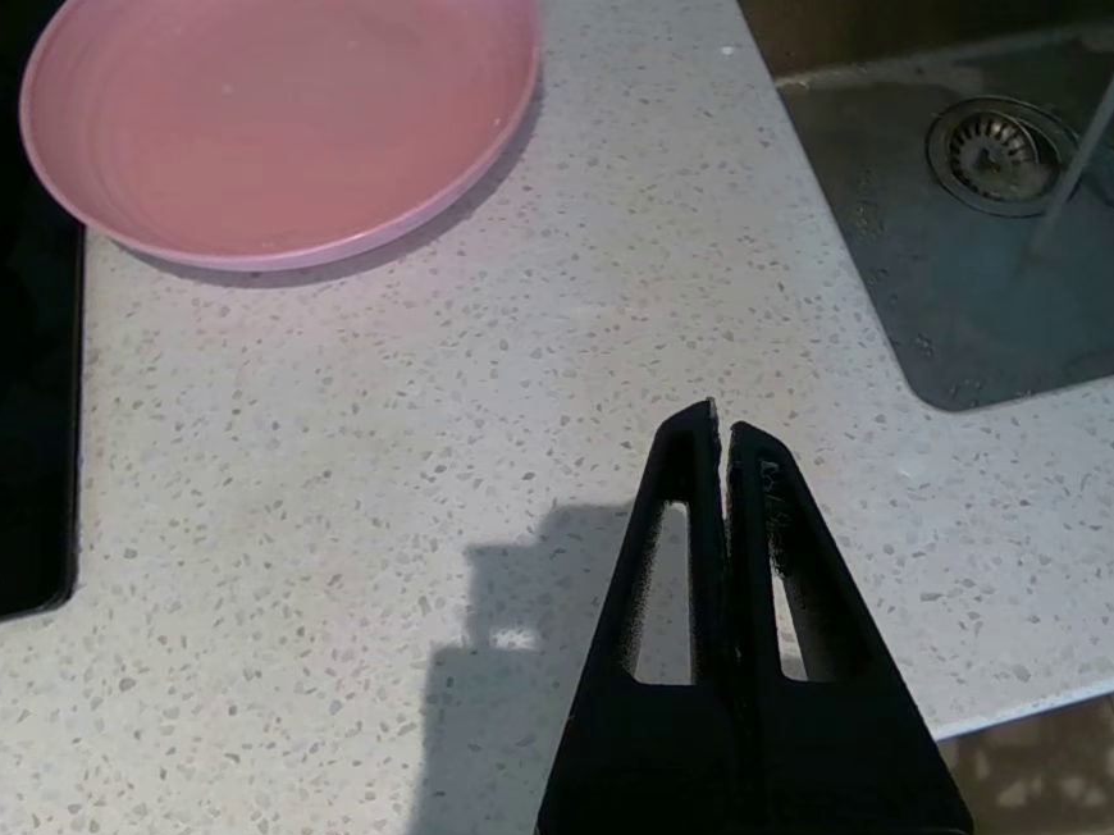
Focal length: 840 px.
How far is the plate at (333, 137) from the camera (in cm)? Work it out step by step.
Physical size ≈ 18.0 cm
Endpoints: (21, 137), (512, 137)
Apparent size = 512 - 21 = 491 px
Distance = focal length × physical size / apparent size = 840 × 18.0 / 491 = 30.8 cm
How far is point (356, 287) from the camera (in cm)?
30.2
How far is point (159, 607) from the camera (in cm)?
25.3
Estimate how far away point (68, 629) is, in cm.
25.1
